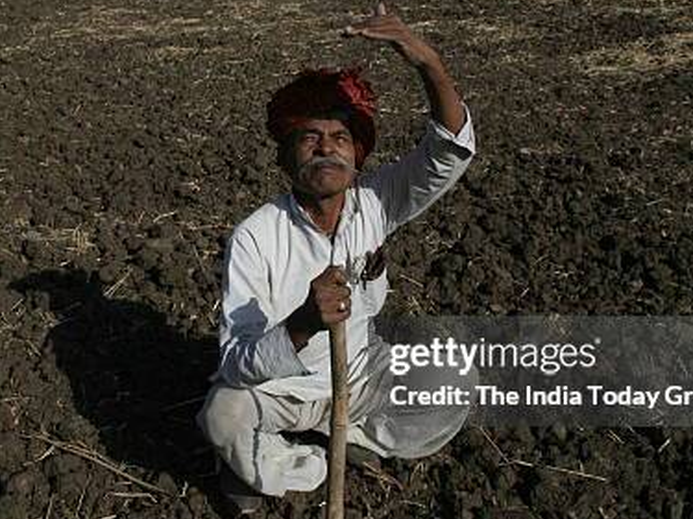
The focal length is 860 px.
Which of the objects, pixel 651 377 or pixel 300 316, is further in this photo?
pixel 651 377

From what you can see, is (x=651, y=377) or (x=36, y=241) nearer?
(x=651, y=377)

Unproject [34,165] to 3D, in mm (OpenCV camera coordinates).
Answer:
(-2012, -607, 5409)

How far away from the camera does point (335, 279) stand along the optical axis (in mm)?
2006

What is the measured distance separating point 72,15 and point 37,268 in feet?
24.0

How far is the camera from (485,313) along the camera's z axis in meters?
3.87

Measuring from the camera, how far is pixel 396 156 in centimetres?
574

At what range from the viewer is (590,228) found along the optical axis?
4588 mm

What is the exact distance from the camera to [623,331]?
370 cm

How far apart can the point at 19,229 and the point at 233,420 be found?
258 cm

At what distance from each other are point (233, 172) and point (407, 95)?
224 cm

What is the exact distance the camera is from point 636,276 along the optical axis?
4.12 meters

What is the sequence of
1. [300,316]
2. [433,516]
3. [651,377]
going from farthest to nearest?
[651,377]
[433,516]
[300,316]

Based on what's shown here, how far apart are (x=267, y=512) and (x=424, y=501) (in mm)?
516

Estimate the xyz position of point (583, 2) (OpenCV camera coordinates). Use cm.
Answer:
(304, -332, 1146)

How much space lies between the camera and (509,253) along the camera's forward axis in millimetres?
4391

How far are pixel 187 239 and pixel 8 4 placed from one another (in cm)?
846

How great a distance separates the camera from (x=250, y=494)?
2.67m

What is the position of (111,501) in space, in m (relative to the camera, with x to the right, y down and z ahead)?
(-0.77, 0.80, 2.80)

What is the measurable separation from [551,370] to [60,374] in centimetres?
193

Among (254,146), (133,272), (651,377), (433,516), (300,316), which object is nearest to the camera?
(300,316)

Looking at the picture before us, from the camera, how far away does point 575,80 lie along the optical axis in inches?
294

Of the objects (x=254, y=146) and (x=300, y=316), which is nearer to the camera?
(x=300, y=316)
